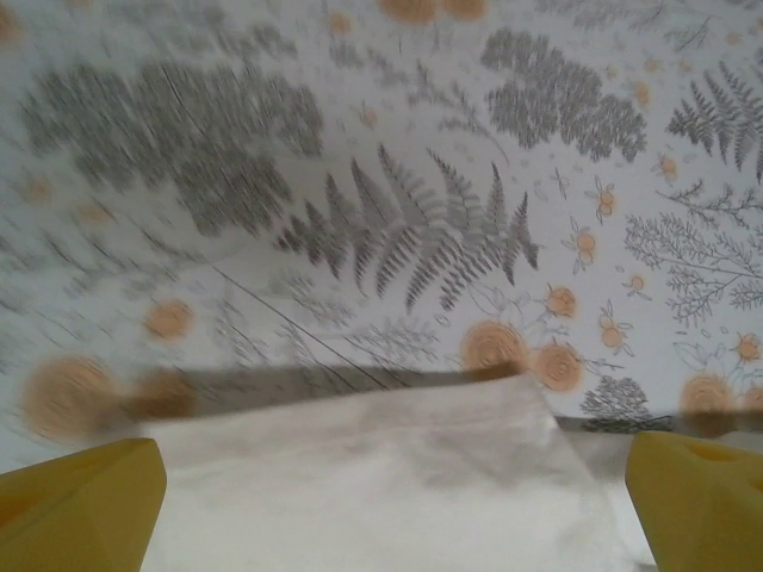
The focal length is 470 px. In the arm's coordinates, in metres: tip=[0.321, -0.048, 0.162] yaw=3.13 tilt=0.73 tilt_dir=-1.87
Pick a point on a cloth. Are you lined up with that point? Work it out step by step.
Cloth: pixel (358, 489)
Going straight down, the gripper lands at: (320, 424)
Error right in the picture ≈ 0.020 m
Error up in the picture ≈ -0.032 m
Picture right, in the arm's axes = (cos(yaw), sin(yaw)) = (cos(3.13), sin(3.13)) = (-1.000, 0.012)
Picture up, in the arm's axes = (-sin(yaw), cos(yaw)) = (-0.012, -1.000)
Move = error right · picture right + error up · picture up = 0.020 · (-1.000, 0.012) + (-0.032) · (-0.012, -1.000) = (-0.020, 0.032) m
Target = tip + move = (0.321, -0.048) + (-0.020, 0.032) = (0.301, -0.016) m
Length of the move = √((-0.020)² + 0.032²) = 0.038 m
Lined up (within 0.02 m)? 0.038 ≥ 0.02, so no
